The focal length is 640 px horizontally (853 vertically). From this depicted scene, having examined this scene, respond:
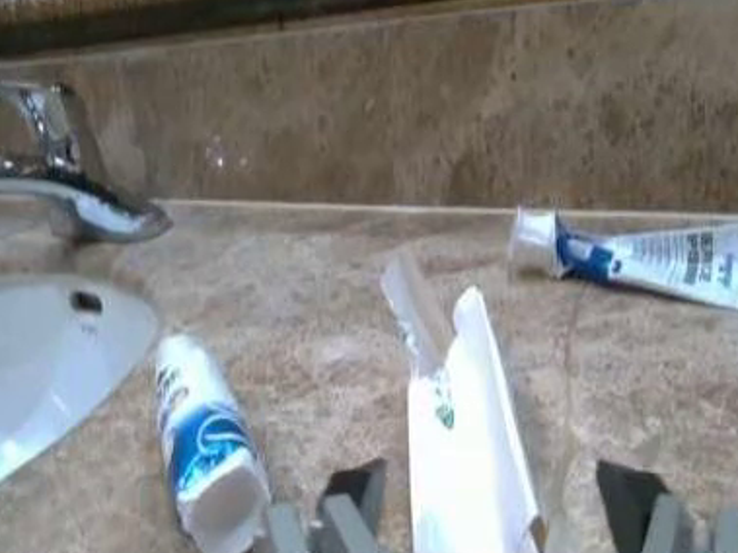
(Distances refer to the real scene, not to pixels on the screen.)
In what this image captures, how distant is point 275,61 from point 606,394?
1.254 feet

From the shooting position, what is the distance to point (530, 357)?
0.344 metres

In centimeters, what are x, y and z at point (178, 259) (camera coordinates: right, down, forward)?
(-16.2, -1.1, 57.6)

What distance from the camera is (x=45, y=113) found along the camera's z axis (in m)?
0.616

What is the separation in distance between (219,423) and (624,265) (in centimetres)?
24.2

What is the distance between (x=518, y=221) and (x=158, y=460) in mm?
238

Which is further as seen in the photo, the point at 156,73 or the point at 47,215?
the point at 47,215

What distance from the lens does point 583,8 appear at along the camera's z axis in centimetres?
43.0

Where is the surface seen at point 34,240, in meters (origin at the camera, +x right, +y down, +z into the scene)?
(-0.336, -0.027, 0.696)

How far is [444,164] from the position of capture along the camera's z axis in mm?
529

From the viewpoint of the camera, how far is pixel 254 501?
0.901 ft

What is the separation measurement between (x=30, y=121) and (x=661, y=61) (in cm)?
53.9

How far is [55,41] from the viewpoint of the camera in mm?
693

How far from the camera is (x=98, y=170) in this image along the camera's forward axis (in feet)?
2.169

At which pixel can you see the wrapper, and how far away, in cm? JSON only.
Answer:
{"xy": [468, 427], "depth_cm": 26.9}

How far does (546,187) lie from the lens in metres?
0.489

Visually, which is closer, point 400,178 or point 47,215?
point 400,178

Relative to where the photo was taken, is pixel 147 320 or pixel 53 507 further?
pixel 147 320
